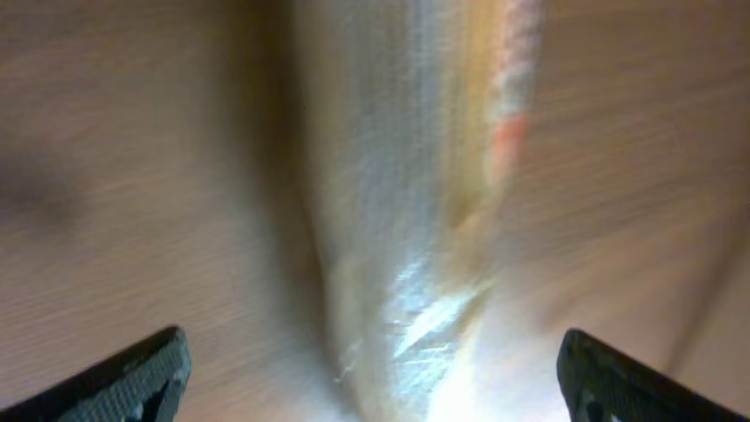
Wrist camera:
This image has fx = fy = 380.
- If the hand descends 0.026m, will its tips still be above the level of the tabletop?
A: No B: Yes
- B
